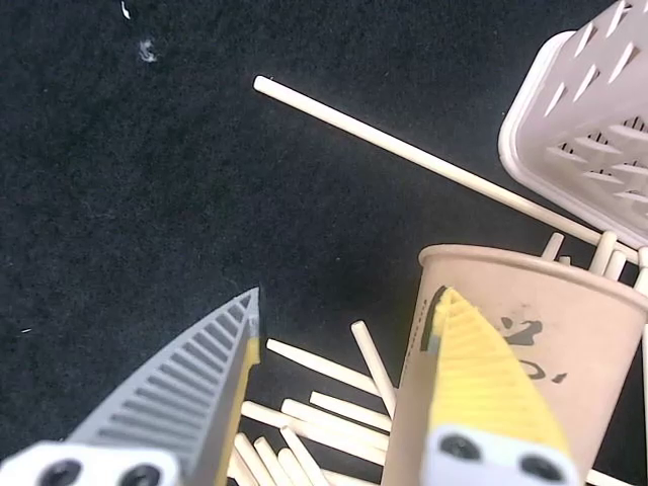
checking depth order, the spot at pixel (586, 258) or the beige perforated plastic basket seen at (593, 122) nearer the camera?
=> The beige perforated plastic basket seen at (593, 122) is nearer the lens.
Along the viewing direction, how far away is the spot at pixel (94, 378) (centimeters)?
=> 17.1 cm or so.
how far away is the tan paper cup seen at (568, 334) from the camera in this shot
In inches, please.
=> Its depth is about 4.7 in.
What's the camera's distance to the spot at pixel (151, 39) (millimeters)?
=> 177 mm, roughly.
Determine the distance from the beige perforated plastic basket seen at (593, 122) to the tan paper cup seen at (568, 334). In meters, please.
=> About 0.067 m.
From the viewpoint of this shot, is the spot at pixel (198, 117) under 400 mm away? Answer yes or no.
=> yes
